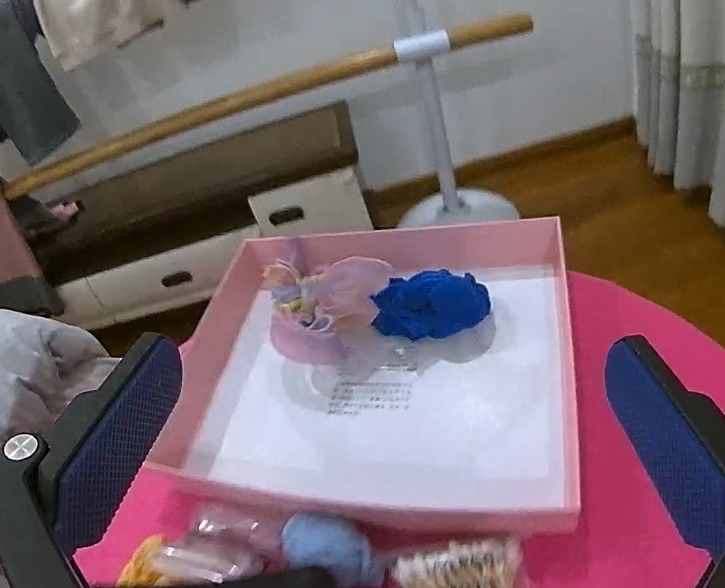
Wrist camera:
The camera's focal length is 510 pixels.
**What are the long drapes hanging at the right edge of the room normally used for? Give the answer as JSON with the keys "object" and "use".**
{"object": "curtain", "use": "covering a window to block light and give privacy"}

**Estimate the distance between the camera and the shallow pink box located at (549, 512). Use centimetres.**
24.4 cm.

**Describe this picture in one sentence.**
A gripper with two dark blue padded fingers is held over a bright pink table, where an open box holds a few soft fabric-like items and other small things lie in front of it, with a wooden rail and low drawers behind.

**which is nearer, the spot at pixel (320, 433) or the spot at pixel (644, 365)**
The spot at pixel (644, 365) is closer to the camera.

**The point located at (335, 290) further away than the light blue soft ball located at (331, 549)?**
yes

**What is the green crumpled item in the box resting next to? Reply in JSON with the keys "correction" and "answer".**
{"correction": "The crumpled item is blue, not green.", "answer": "It is next to a pale pink and lilac sheer item."}

